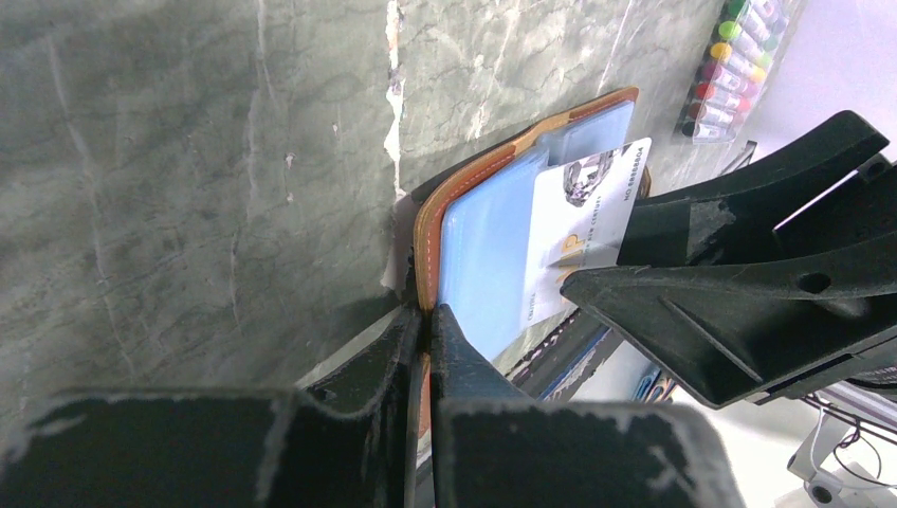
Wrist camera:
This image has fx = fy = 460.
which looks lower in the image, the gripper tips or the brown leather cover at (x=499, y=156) the gripper tips
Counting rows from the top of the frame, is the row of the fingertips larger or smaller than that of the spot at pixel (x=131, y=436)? smaller
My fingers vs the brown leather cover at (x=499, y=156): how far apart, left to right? 0.023m to the right
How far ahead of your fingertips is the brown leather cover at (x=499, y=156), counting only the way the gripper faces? 0.043m
